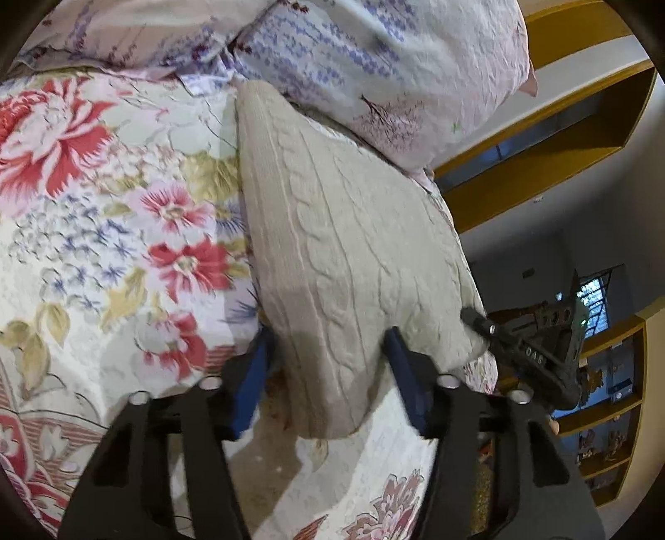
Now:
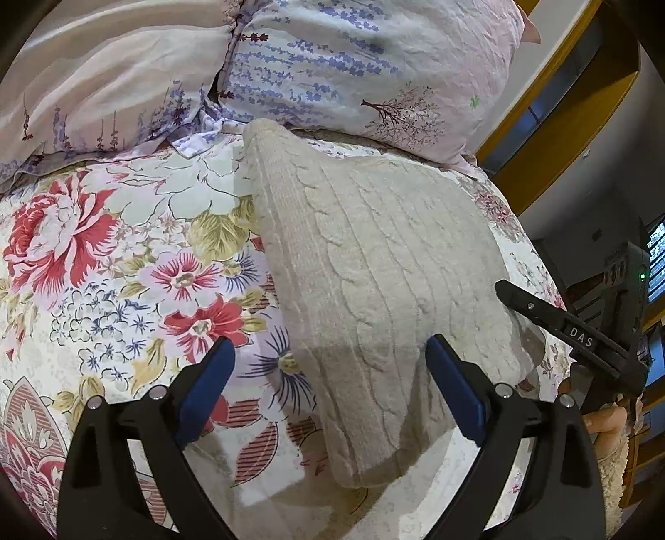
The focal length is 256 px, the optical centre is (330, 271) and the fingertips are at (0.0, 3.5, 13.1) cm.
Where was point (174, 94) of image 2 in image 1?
[205, 29]
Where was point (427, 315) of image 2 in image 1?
[384, 296]
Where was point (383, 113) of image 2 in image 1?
[373, 112]
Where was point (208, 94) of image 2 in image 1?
[230, 42]
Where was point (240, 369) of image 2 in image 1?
[221, 312]
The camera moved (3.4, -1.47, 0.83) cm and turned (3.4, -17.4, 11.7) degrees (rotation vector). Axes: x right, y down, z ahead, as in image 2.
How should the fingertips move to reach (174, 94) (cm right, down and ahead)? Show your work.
In image 1: (205, 29)
Lens distortion: too large to triangulate
Depth by eye ≈ 14.0 cm
Right of the camera ≈ -12.6 cm
Down from the camera ≈ -14.3 cm
Offset = (right, down, depth) - fingertips = (-12.6, -14.3, 14.0) - (0.0, 3.5, 13.1) = (-12.6, -17.8, 0.9) cm
Between the fingers? no
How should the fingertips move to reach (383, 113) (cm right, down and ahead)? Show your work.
In image 1: (373, 112)
Lens distortion: too large to triangulate
Depth by eye ≈ 25.9 cm
Right of the camera ≈ 6.3 cm
Down from the camera ≈ -18.8 cm
Offset = (right, down, depth) - fingertips = (6.3, -18.8, 25.9) - (0.0, 3.5, 13.1) = (6.3, -22.3, 12.8) cm
Between the fingers? no
